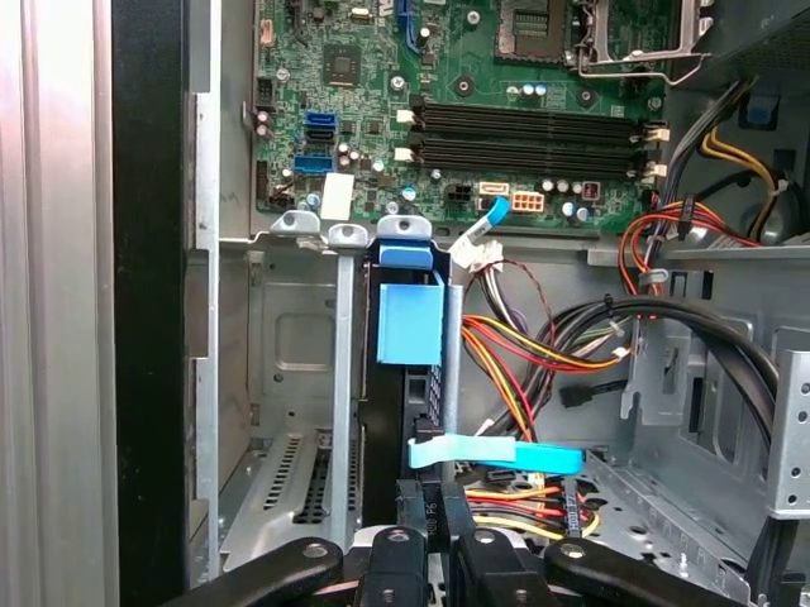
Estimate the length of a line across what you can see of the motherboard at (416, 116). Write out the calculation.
Actual size ≈ 24.3 cm
Opposite edges: (253, 116), (660, 116)
Size in the image = 660 − 253 = 407 px
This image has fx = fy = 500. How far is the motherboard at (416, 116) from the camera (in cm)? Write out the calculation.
Distance from the camera = focal length × actual size / size in the image = 500 × 24.3 / 407 = 29.9 cm
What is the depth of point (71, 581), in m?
0.322
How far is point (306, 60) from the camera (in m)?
0.285
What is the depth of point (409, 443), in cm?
15.8
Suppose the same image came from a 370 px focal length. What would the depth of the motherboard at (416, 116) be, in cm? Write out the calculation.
Distance from the camera = focal length × actual size / size in the image = 370 × 24.3 / 407 = 22.1 cm
